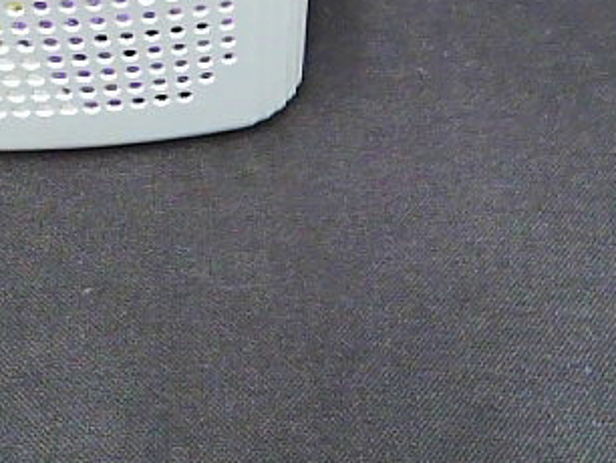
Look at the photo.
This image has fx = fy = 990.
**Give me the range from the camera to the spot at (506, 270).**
0.407 m

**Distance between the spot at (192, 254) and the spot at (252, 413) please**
0.073 m

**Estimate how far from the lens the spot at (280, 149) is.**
0.440 m

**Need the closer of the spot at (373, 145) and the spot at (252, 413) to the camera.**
the spot at (252, 413)

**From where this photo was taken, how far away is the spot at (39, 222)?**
0.419 m

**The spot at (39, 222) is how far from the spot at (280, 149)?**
0.109 m

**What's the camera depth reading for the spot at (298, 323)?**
0.392 m

